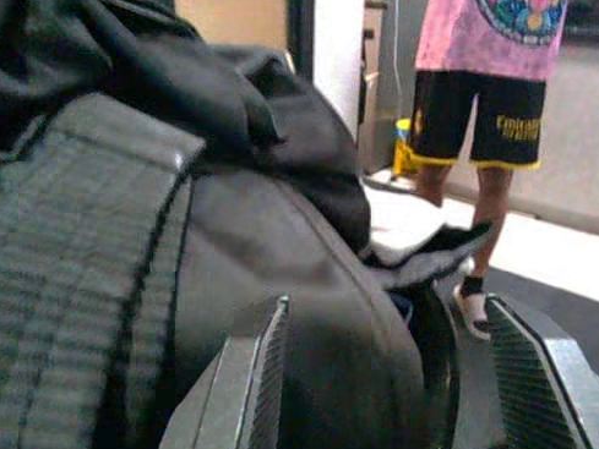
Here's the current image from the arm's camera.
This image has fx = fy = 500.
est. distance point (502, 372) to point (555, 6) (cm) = 113
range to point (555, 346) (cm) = 8
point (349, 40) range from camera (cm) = 107
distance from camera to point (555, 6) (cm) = 100
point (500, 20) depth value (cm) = 101
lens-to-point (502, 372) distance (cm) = 10
